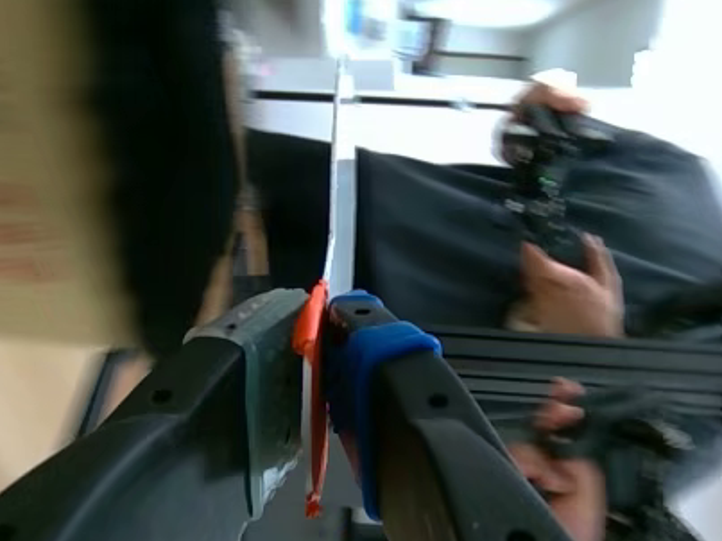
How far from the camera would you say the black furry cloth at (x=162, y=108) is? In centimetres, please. 12.4 centimetres
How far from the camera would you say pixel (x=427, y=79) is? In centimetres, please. 268.7 centimetres
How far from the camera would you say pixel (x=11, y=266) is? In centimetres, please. 15.0 centimetres
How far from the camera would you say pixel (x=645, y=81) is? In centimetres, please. 252.9 centimetres
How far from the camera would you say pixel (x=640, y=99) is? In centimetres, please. 254.6 centimetres
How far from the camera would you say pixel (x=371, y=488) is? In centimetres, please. 10.0 centimetres
